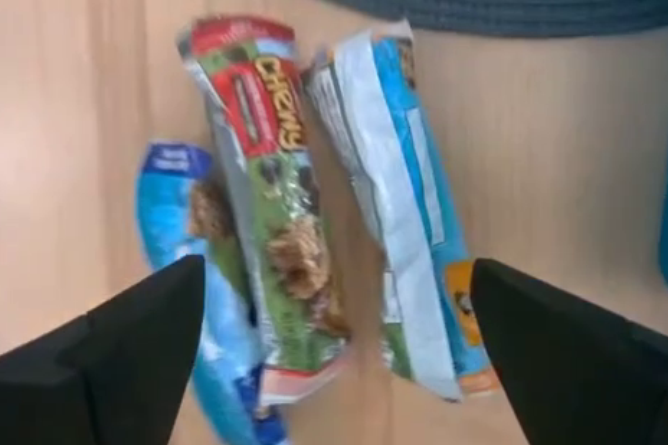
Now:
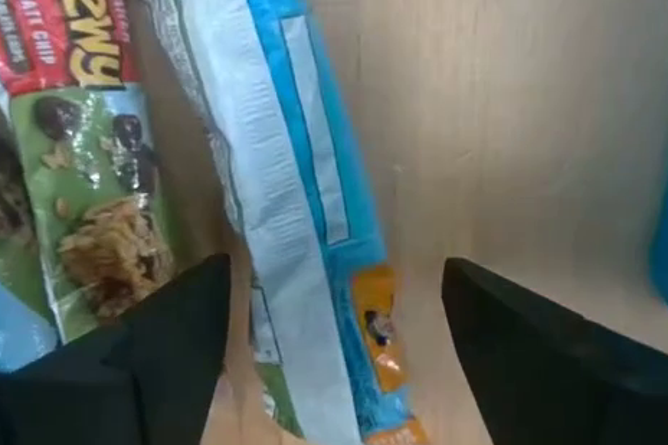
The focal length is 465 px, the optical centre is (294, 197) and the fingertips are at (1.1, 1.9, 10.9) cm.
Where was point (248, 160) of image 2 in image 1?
[386, 193]
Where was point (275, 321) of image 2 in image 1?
[400, 295]
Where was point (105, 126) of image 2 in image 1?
[295, 174]
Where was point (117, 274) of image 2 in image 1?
[300, 264]
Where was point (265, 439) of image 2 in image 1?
[379, 389]
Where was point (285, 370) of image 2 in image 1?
[405, 328]
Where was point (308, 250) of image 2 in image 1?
[421, 248]
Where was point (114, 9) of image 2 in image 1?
[296, 103]
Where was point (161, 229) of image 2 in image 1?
[323, 236]
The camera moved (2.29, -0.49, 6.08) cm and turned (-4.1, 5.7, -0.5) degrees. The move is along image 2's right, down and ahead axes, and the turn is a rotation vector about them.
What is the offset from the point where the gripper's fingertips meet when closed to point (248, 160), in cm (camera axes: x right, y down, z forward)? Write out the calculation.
Match in image 1: (386, 193)
Lens distortion: small
Without the rotation = (386, 193) rotated by (4.1, -5.7, 0.5) degrees = (339, 161)
Shift in x = 339 − 248 = 91 px
Pixels from centre = 339 − 294 = 45 px
Depth = (focal length × move right − pixels from centre × move ahead) / shift = (465 × 2.29 − 45 × 6.08) / 91 = (1064.85 − 273.6) / 91 = 791.25 / 91 = 8.7 cm
Right of the camera = (x − centre x) × depth / focal length = (248 − 294) × 8.7 / 465 = -0.9 cm
Down from the camera = (y − centre y) × depth / focal length = (160 − 197) × 8.7 / 465 = -0.7 cm
From the fingertips = (right, down, depth) − fingertips = (-0.9, -0.7, 8.7) − (1.1, 1.9, 10.9) = (-2.0, -2.6, -2.2) cm
Would the fingertips close on that exact spot? no
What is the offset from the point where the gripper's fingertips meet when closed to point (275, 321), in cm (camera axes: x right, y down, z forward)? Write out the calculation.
Match in image 1: (400, 295)
Lens distortion: small
Without the rotation = (400, 295) rotated by (4.1, -5.7, 0.5) degrees = (351, 260)
Shift in x = 351 − 275 = 76 px
Pixels from centre = 351 − 294 = 57 px
Depth = (focal length × move right − pixels from centre × move ahead) / shift = (465 × 2.29 − 57 × 6.08) / 76 = (1064.85 − 346.56) / 76 = 718.29 / 76 = 9.5 cm
Right of the camera = (x − centre x) × depth / focal length = (275 − 294) × 9.5 / 465 = -0.4 cm
Down from the camera = (y − centre y) × depth / focal length = (321 − 197) × 9.5 / 465 = 2.5 cm
From the fingertips = (right, down, depth) − fingertips = (-0.4, 2.5, 9.5) − (1.1, 1.9, 10.9) = (-1.5, 0.6, -1.4) cm
Would the fingertips close on that exact spot? yes
